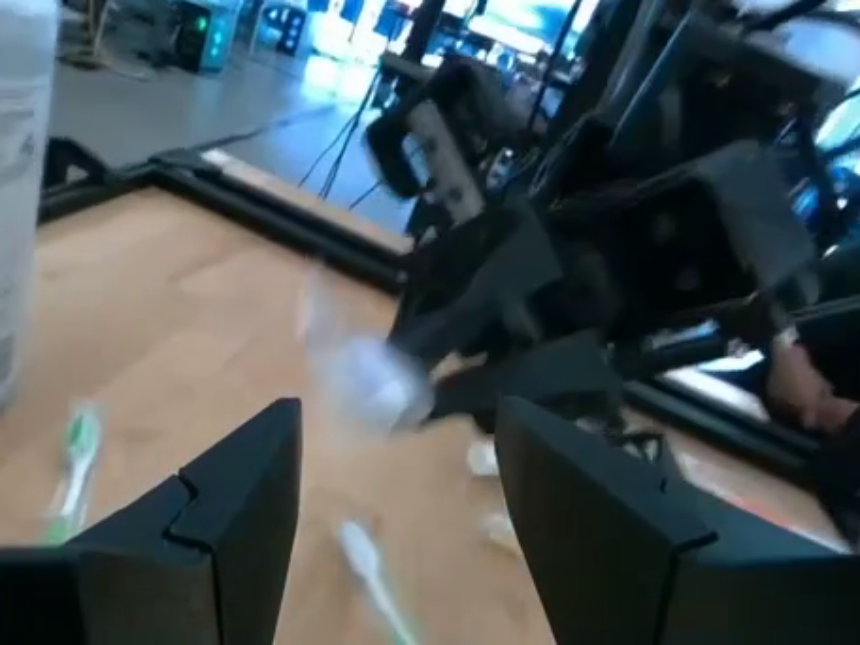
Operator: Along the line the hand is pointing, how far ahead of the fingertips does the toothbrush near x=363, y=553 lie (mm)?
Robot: about 160 millimeters
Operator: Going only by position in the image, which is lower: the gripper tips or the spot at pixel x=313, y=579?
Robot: the spot at pixel x=313, y=579
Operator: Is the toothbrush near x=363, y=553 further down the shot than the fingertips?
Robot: yes
